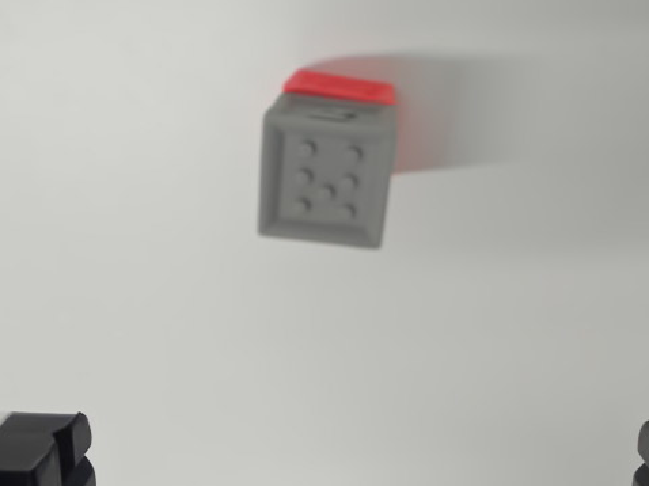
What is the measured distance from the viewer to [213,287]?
1.412 ft

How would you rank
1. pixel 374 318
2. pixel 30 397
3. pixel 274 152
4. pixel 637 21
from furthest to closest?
pixel 30 397 > pixel 374 318 > pixel 637 21 > pixel 274 152

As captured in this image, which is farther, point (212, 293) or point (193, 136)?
point (212, 293)

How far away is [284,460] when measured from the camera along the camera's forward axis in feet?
1.55

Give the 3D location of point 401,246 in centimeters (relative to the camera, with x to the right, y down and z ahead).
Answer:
(4.6, 0.2, 41.1)

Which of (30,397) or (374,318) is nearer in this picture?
(374,318)

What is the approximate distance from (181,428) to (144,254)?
0.409ft

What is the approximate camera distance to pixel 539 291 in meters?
0.41

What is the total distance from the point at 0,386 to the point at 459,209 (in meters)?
0.32

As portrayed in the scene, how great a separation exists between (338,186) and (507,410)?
0.23m

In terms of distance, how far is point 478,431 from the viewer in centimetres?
45.2

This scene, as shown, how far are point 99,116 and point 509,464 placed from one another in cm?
34.1

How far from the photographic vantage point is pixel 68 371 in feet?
1.50

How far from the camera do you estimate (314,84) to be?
35.1 centimetres

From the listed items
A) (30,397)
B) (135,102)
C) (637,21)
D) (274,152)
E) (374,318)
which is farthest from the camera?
(30,397)

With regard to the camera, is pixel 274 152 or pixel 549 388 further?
pixel 549 388

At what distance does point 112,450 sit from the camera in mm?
478

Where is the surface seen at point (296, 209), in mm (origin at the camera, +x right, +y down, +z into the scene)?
(-12, -14, 301)

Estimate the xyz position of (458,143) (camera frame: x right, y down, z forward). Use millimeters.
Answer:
(76, -57, 388)

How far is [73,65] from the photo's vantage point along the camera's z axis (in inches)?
15.39

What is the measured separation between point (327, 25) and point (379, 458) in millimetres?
282

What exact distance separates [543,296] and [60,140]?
29.8 centimetres

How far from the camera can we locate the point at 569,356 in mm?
428
